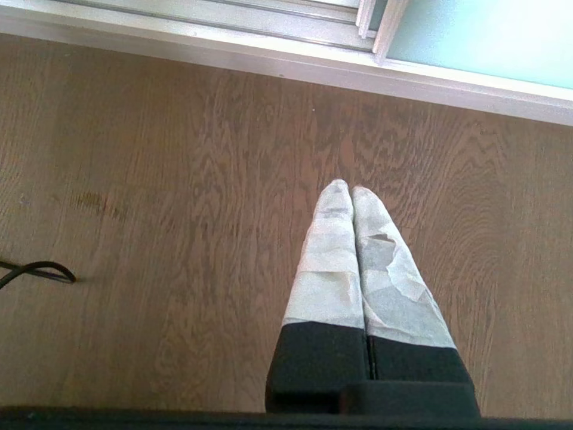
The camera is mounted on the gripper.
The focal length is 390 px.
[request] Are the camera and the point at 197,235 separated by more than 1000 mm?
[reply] nope
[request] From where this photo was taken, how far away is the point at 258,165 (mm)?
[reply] 636 mm
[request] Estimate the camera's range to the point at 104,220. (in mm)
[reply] 631 mm
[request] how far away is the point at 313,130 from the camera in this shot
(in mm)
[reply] 641 mm
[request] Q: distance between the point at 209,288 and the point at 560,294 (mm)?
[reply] 581 mm
